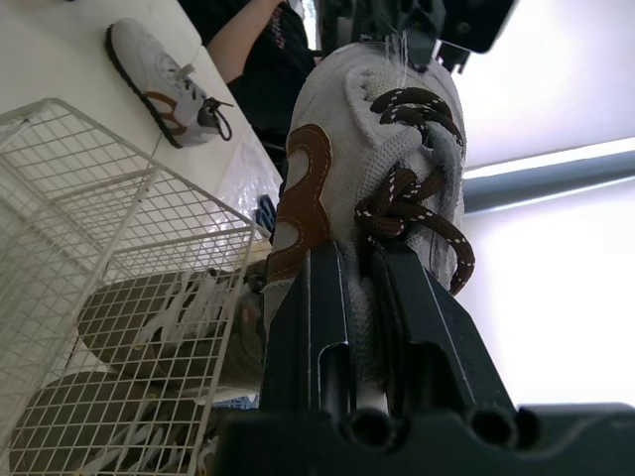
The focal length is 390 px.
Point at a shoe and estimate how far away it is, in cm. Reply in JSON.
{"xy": [189, 116], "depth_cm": 47.6}
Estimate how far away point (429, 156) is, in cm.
10.6
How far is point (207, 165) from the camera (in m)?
0.589
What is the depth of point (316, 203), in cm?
10.4
